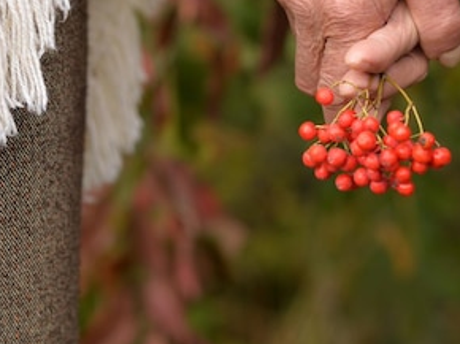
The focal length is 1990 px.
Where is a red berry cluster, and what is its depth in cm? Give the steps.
Location: (370, 146)
Edge pixels: (300, 135), (449, 159)
Size in the image = sqrt((449 - 300)^2 + (159 - 135)^2) = 151 px
True size: about 8.0 cm
Distance from the camera = focal length * true size / size in the image = 1990 * 8.0 / 151 = 105.4 cm
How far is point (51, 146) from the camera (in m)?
1.109
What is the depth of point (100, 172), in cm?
129.5
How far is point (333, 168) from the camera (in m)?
1.062
